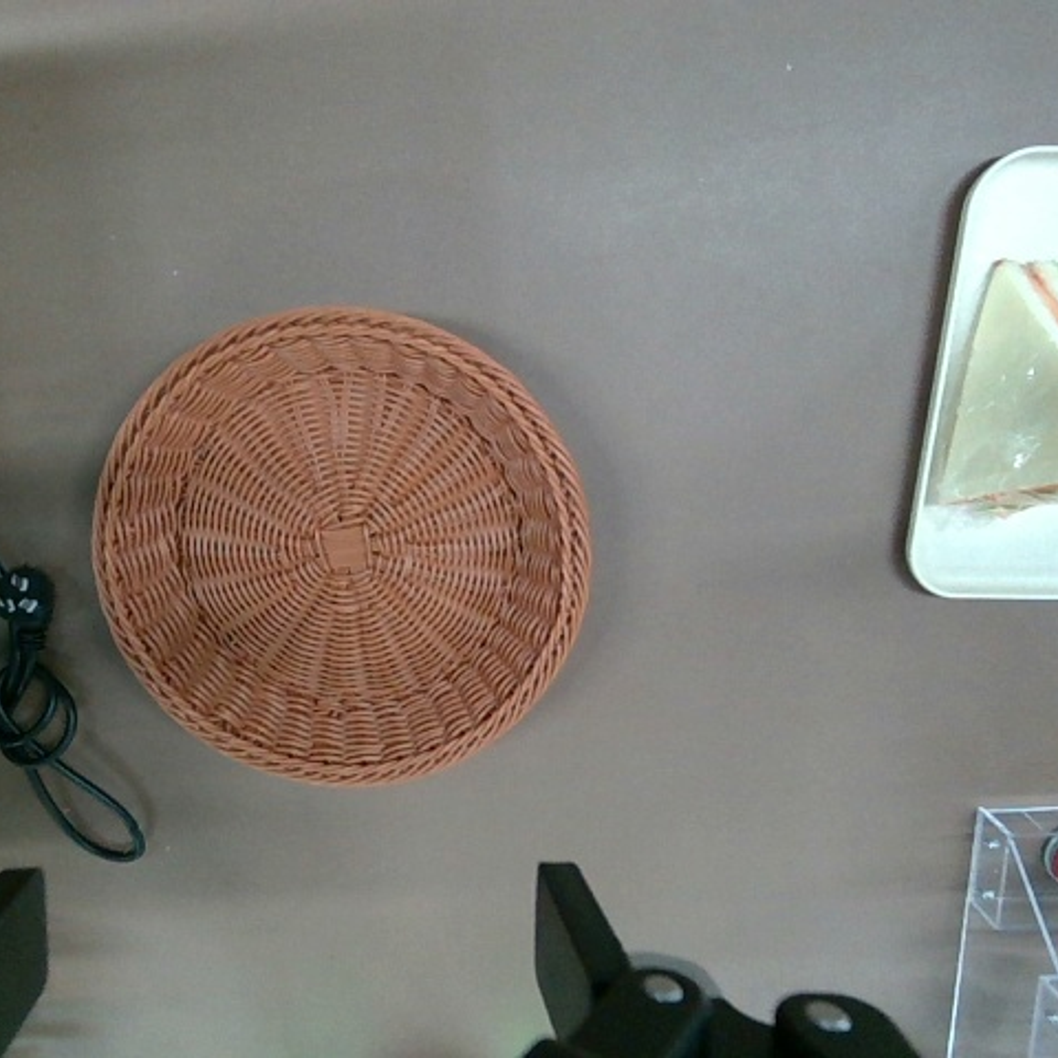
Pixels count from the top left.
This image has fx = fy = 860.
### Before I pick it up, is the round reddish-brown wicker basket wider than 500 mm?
No

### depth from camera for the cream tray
It's 541 mm away.

